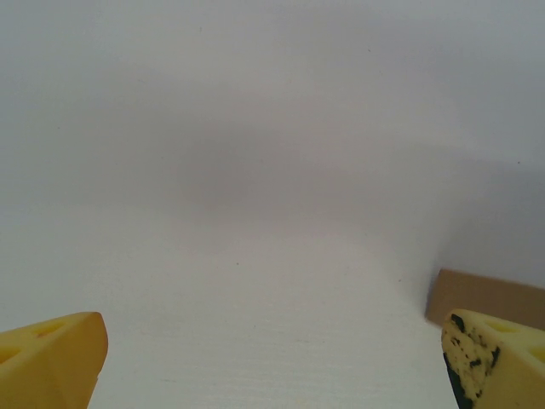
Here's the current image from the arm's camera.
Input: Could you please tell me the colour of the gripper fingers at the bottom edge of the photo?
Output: Yellow
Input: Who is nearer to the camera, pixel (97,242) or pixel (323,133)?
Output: pixel (97,242)
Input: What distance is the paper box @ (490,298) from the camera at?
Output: 256 millimeters
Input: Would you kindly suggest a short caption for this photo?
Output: Gripper above a pale surface
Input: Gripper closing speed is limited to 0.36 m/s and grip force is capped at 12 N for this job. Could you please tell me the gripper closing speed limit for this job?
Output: The gripper closing speed is limited to 0.36 m/s.
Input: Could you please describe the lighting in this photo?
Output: The lighting is soft and somewhat dim, with faint shadows across the pale surface.
